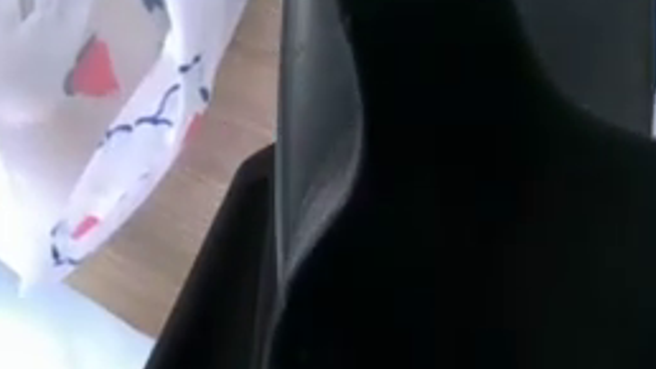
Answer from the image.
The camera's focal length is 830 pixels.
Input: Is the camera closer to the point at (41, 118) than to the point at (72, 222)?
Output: No.
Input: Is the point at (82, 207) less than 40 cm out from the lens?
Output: Yes.
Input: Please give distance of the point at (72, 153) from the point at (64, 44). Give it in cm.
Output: 5.0
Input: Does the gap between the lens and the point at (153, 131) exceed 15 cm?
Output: Yes.
